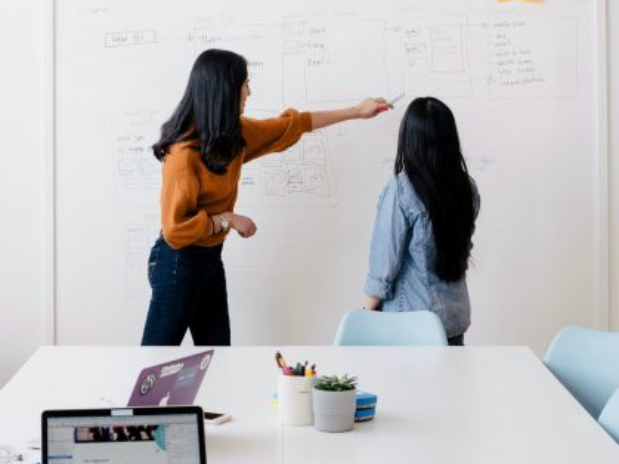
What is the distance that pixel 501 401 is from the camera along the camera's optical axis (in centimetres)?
334

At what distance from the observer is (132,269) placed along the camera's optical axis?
203 inches

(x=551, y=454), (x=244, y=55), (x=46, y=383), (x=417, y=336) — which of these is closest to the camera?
(x=551, y=454)

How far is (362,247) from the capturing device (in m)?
5.13

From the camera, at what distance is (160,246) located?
14.9 ft

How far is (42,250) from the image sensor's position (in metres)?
5.14

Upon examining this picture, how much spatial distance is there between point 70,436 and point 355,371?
1.29 metres

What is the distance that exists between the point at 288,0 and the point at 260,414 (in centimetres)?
238

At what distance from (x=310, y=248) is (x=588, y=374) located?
5.22ft

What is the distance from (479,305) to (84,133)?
1774mm

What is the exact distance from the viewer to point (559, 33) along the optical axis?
5.07 metres

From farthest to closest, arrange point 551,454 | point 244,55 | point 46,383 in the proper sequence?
point 244,55
point 46,383
point 551,454

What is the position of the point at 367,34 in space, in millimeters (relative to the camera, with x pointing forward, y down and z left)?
(5075, -802, -234)

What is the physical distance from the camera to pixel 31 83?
16.8ft

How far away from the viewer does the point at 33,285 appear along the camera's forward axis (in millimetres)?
5175

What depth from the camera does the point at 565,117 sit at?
5.09 meters

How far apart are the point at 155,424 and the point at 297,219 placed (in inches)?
105

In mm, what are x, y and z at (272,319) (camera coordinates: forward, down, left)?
(5155, 364, 153)

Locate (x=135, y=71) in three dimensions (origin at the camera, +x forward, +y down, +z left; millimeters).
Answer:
(5097, -657, 715)

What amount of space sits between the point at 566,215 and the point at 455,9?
0.95 m

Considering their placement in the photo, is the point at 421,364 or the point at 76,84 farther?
the point at 76,84

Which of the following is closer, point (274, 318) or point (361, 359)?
point (361, 359)

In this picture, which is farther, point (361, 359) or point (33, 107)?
point (33, 107)
